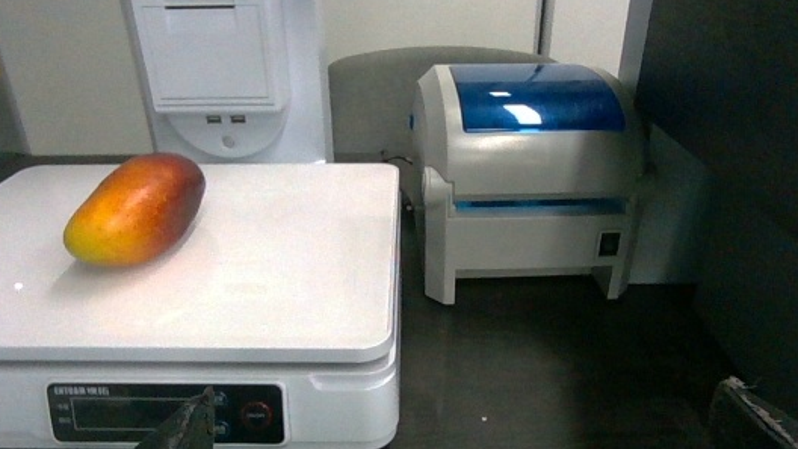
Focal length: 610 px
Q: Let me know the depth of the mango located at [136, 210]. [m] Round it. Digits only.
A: 0.38
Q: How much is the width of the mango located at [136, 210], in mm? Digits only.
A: 59
